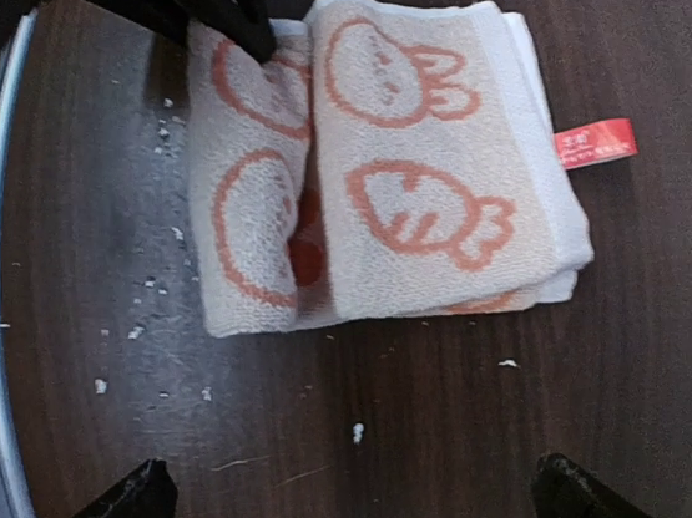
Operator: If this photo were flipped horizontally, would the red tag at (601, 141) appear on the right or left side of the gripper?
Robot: left
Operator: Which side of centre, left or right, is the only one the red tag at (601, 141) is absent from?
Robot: left
